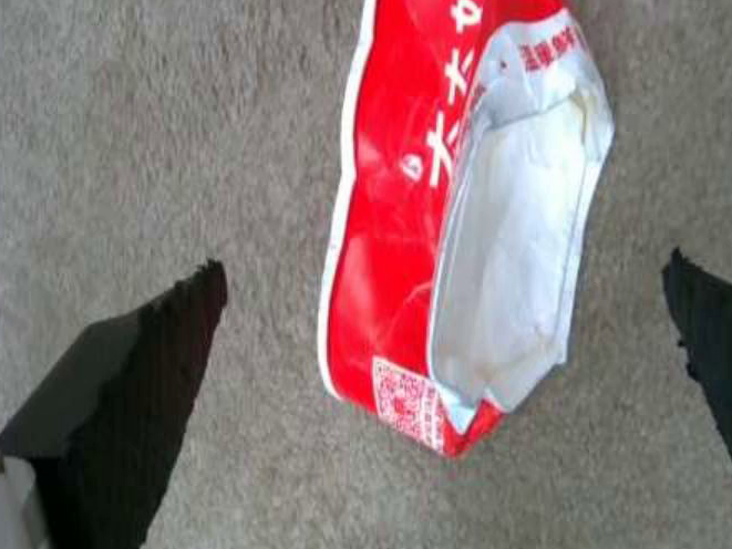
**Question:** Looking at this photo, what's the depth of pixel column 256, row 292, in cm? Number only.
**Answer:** 28.6

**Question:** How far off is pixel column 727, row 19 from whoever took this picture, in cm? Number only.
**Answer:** 17.6

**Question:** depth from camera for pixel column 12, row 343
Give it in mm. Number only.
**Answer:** 394

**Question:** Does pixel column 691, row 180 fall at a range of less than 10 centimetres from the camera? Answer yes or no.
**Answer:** no

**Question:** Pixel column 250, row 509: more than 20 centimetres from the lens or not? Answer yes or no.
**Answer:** yes

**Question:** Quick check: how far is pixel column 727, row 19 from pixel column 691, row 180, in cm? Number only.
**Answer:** 4.2

